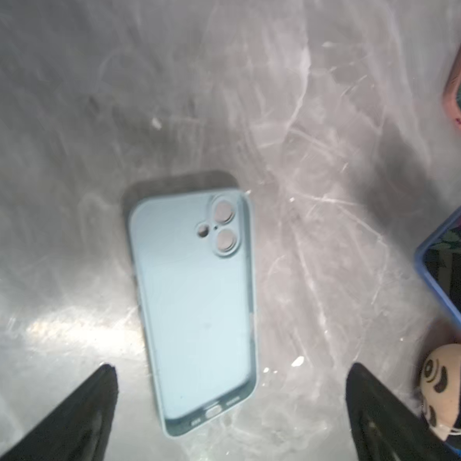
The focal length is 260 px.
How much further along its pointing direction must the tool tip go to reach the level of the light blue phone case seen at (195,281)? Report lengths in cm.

7.7 centimeters.

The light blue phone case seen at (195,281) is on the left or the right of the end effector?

Left.

